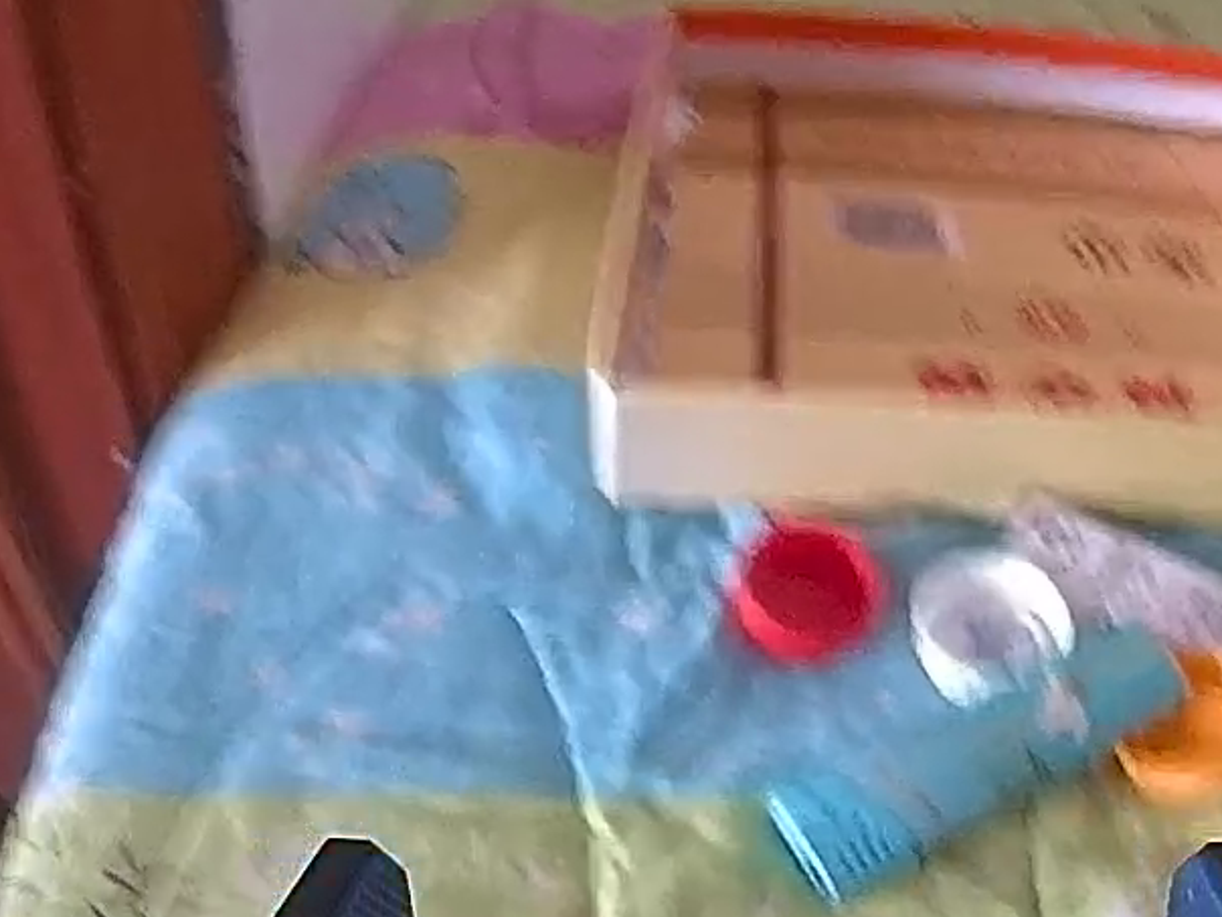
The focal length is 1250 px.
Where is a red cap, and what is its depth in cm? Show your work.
Position in the image: (804, 594)
Edge pixels: (741, 561), (873, 627)
Span in the image = √((873 - 741)² + (627 - 561)²) = 148 px
Actual span ≈ 3.0 cm
Distance = focal length × actual span / span in the image = 1250 × 3.0 / 148 = 25.3 cm
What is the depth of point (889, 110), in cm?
43.0
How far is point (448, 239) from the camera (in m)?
0.354
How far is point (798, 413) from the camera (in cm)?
26.0
